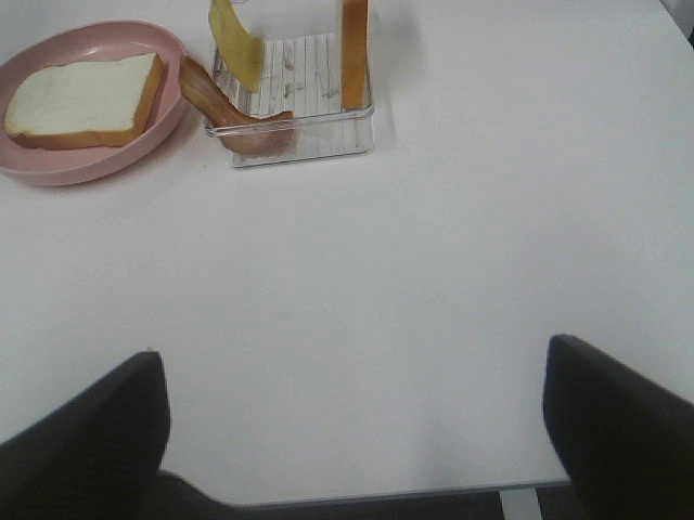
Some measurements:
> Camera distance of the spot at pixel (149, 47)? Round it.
54 centimetres
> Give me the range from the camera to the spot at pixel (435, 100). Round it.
47 centimetres
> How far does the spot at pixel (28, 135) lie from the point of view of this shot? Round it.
47 centimetres
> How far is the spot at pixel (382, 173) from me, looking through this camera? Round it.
43 centimetres
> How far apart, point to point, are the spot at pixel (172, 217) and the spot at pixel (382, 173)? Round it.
17 centimetres
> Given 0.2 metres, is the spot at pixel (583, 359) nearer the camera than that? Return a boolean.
True
